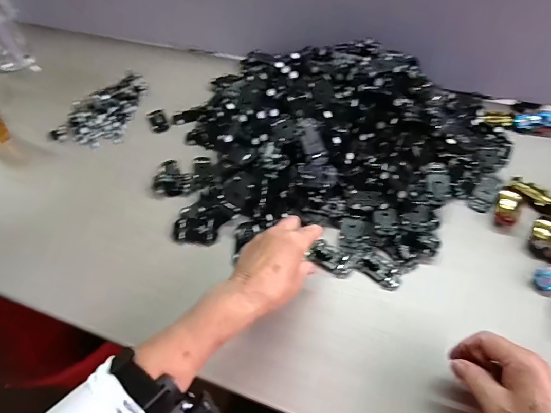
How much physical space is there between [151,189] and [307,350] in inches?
13.29

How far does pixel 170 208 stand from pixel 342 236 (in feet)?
0.861

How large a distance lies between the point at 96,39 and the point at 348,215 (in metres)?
0.727

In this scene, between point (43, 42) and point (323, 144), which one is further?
point (43, 42)

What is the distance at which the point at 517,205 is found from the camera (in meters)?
0.461

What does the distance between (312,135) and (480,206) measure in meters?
0.261

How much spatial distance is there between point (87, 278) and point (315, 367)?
35.6cm

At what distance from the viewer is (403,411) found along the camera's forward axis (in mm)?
341

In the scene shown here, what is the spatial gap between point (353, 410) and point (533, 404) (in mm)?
164

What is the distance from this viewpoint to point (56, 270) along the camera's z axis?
0.533 metres

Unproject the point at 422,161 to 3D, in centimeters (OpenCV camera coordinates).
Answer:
(22.4, -6.9, 51.2)

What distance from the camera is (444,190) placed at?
18.14 inches

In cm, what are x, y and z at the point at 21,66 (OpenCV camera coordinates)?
(-57.8, -32.1, 85.8)

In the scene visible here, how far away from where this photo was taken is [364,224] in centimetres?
46.1

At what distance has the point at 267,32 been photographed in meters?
1.402

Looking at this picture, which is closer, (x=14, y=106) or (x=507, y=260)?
(x=507, y=260)

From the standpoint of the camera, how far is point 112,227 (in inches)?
21.86

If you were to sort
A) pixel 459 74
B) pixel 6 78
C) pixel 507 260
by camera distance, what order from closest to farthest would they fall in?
1. pixel 507 260
2. pixel 6 78
3. pixel 459 74

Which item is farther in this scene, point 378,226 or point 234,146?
point 234,146

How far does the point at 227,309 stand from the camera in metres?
0.317

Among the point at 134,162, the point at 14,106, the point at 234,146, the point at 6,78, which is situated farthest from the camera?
the point at 6,78

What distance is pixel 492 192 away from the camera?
47.8cm

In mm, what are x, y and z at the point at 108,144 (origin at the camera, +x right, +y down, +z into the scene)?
(-290, -109, 643)
